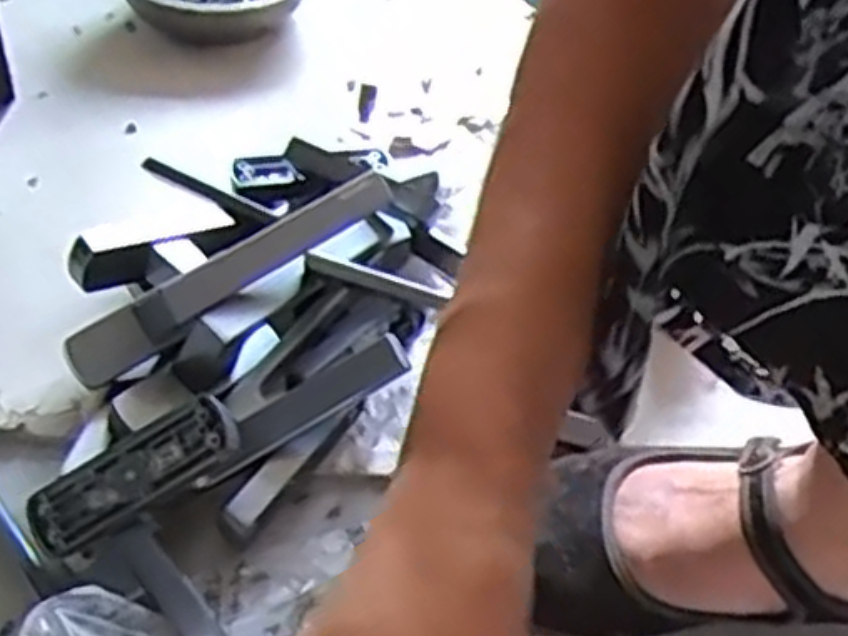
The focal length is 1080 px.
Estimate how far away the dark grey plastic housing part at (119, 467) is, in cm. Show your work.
Opposite edges: (33, 536), (229, 416)
True size ≈ 10.6 cm
Size in the image = √((229 − 33)² + (536 − 416)²) = 230 px
Distance = focal length × true size ÷ size in the image = 1080 × 10.6 ÷ 230 = 49.8 cm
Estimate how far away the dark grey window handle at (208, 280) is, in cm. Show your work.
Opposite edges: (71, 371), (383, 179)
True size ≈ 18.9 cm
Size in the image = √((383 − 71)² + (371 − 179)²) = 366 px
Distance = focal length × true size ÷ size in the image = 1080 × 18.9 ÷ 366 = 55.8 cm
